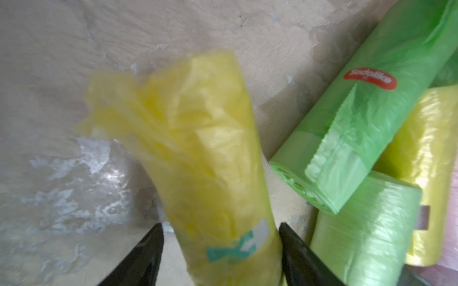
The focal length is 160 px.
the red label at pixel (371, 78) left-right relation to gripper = right
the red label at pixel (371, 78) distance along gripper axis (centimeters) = 3.3
